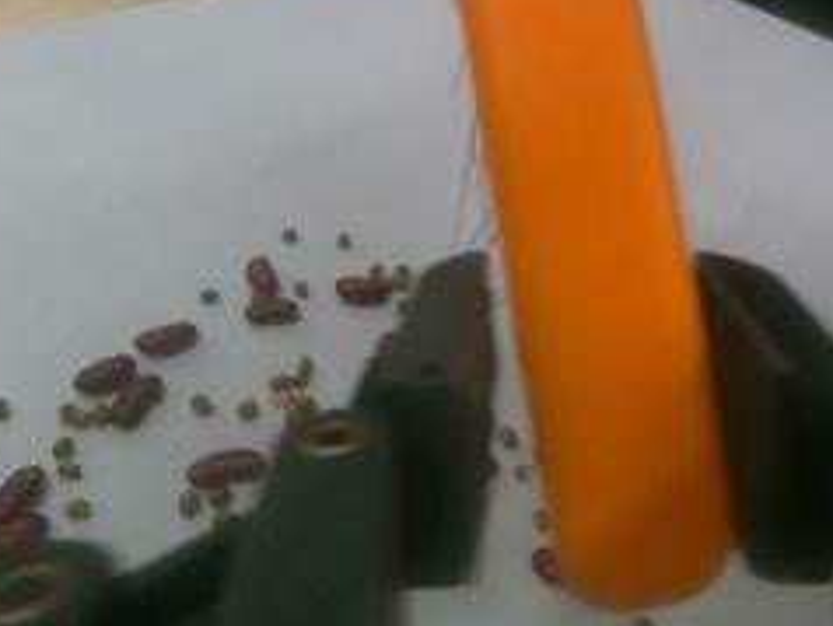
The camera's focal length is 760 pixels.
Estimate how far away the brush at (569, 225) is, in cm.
8.8
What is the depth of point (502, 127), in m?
0.085
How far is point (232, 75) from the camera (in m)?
0.320
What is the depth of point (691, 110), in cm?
36.3
